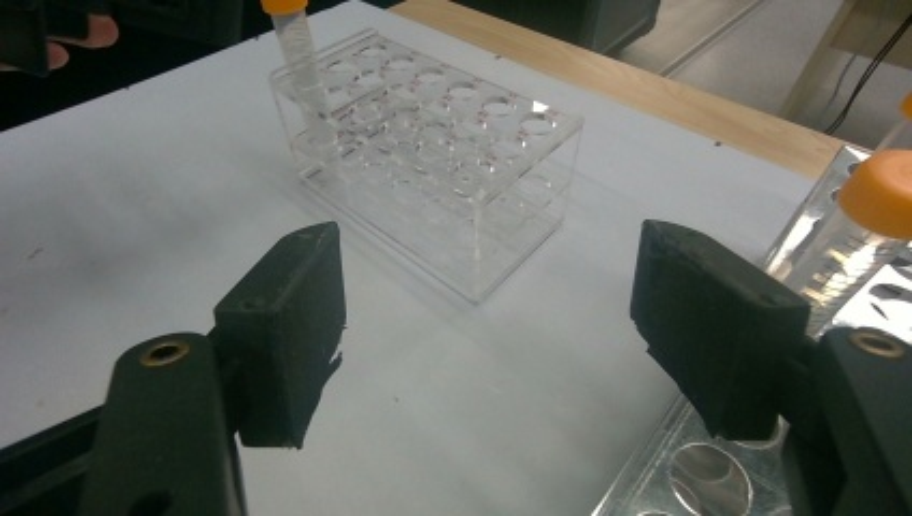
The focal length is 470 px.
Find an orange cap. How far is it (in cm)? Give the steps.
Position in the image: (876, 194)
Edges: (874, 155), (874, 231)
Apparent size = 231 − 155 = 76 px
Real size ≈ 1.8 cm
Distance from the camera = focal length × real size / apparent size = 470 × 1.8 / 76 = 11.1 cm
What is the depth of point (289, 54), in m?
0.236
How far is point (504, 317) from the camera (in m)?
0.237
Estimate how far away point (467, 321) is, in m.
0.236
